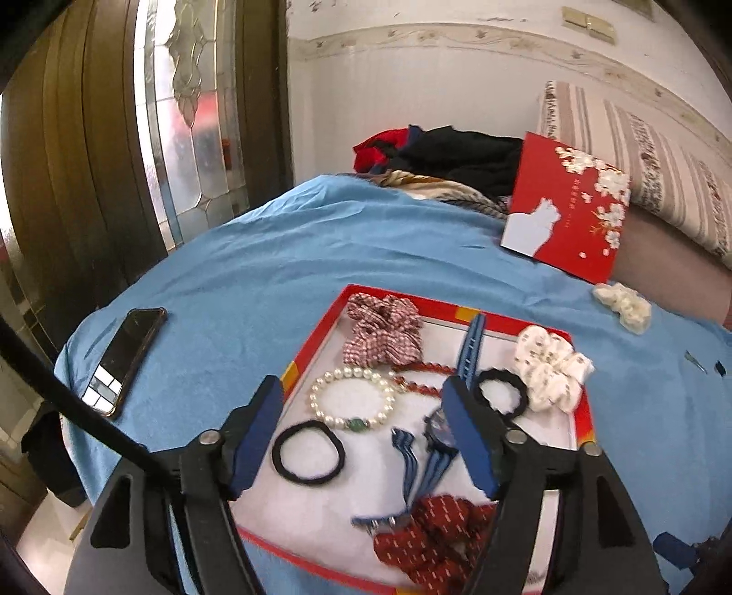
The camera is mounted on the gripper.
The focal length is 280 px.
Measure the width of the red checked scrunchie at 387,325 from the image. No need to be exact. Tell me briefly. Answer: 6 cm
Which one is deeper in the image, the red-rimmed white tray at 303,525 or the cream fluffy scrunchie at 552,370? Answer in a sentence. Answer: The more distant is the cream fluffy scrunchie.
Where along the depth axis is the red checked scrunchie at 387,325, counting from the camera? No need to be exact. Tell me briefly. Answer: About 26 cm.
